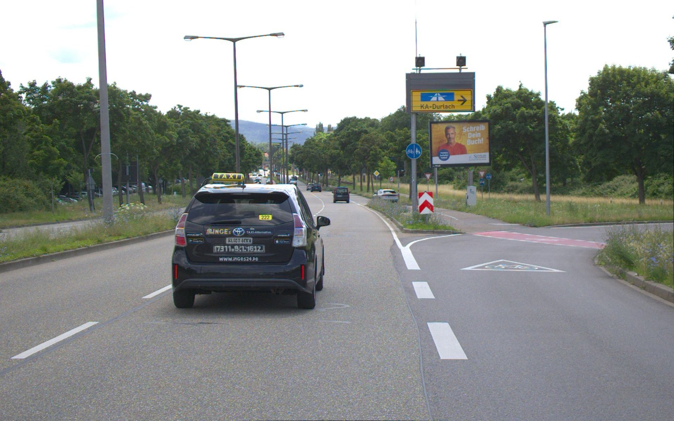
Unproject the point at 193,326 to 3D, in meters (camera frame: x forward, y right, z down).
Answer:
(12.88, -1.51, 1.28)

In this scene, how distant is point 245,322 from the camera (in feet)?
43.7

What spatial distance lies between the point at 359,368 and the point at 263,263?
3.94 m

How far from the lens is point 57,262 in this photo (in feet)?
74.9

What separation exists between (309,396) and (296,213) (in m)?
5.31

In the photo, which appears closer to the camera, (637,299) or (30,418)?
(30,418)

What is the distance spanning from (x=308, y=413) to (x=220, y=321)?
5.43 meters

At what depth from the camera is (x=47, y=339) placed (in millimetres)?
11669

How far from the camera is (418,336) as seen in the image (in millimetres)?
12003

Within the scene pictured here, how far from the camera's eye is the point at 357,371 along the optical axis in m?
9.82

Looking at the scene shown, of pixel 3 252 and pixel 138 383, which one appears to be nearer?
pixel 138 383

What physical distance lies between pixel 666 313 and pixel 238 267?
5254mm

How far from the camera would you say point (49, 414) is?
308 inches

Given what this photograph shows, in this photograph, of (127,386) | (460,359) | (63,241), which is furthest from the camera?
(63,241)

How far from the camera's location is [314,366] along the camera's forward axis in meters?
10.0

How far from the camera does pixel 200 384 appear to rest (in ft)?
29.7

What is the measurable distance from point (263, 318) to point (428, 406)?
5.56 m

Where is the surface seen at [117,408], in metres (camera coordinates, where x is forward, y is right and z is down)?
(8.08, -1.46, 1.35)

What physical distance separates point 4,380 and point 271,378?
203cm

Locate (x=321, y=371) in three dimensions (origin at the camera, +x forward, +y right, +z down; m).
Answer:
(9.72, -0.11, 1.32)

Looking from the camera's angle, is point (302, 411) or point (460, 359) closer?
point (302, 411)

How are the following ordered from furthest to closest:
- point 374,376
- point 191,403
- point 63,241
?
1. point 63,241
2. point 374,376
3. point 191,403

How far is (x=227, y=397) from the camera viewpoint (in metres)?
8.49
